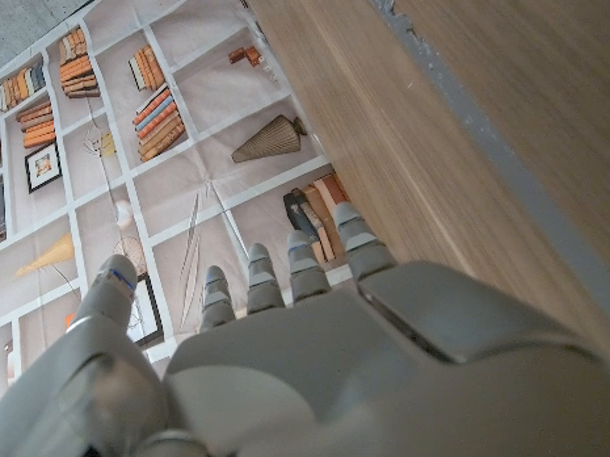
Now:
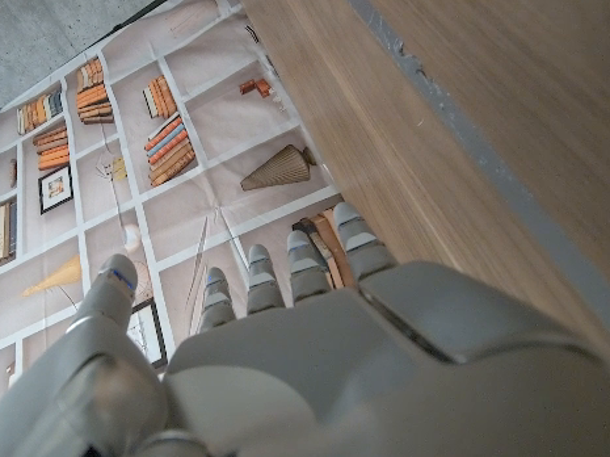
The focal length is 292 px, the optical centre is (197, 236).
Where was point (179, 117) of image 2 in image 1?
[167, 89]
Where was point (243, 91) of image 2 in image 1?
[232, 60]
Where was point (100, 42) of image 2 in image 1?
[81, 10]
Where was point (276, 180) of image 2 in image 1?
[267, 151]
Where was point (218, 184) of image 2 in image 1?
[209, 157]
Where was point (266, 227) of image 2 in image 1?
[258, 199]
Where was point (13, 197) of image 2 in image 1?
out of view
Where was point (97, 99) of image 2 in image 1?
[81, 71]
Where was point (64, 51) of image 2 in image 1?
[44, 21]
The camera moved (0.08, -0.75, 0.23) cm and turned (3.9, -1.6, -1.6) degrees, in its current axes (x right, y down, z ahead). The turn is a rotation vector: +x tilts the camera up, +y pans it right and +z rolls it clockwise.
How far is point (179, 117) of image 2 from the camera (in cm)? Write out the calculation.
In image 1: (167, 89)
Lens distortion: small, but non-square pixels can throw off triangulation
Depth by eye: about 65.1 cm
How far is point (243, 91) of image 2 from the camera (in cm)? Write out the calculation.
In image 1: (232, 60)
Lens distortion: small, but non-square pixels can throw off triangulation
Depth by eye: about 61.8 cm
